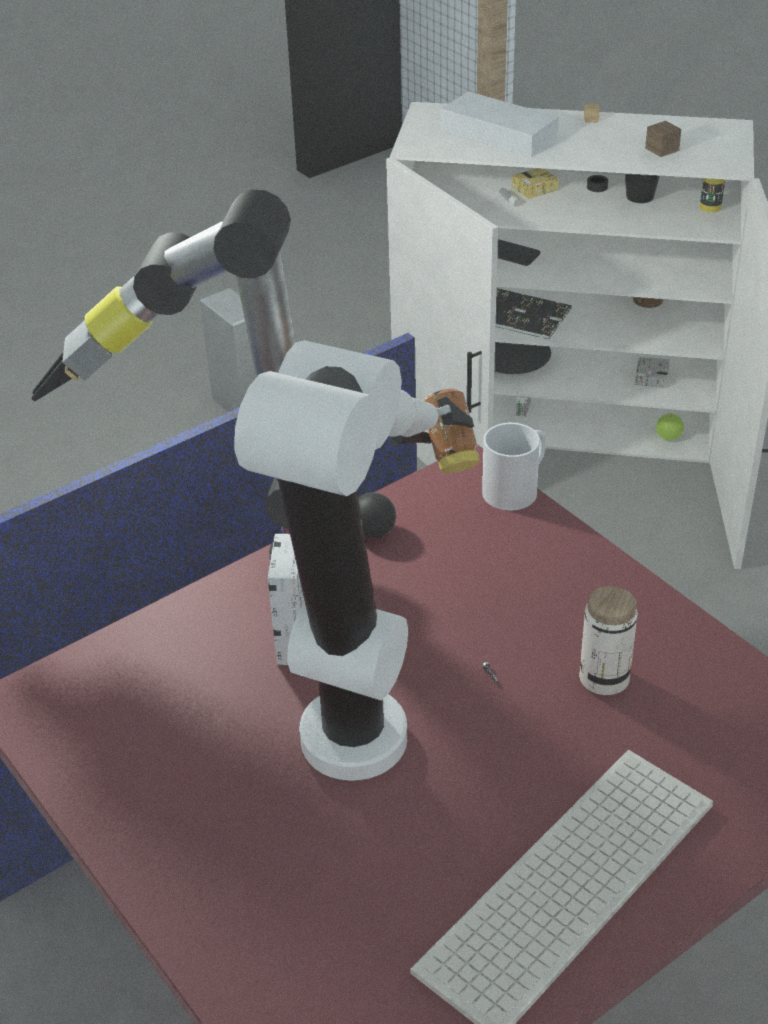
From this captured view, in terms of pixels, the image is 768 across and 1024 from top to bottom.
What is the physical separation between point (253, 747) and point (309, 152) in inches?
118.51

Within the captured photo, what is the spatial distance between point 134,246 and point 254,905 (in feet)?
9.638

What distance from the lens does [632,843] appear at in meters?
1.790

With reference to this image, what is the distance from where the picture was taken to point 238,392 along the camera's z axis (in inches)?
140.80

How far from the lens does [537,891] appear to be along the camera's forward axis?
1.744 metres

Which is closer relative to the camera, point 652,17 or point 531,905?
point 531,905

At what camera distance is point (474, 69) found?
4.339 meters

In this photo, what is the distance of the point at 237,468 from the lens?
2.385m

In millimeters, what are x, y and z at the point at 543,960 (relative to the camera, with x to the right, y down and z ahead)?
(184, 516, 1668)

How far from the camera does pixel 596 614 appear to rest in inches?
75.30

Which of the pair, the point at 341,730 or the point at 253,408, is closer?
the point at 253,408

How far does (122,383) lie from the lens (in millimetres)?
3791

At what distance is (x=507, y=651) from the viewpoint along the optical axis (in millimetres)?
2071

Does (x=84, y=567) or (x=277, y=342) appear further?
(x=84, y=567)

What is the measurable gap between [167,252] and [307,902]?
0.878 metres

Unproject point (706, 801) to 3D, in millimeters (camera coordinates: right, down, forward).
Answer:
(409, 367, 1840)

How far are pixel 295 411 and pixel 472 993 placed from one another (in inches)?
27.18
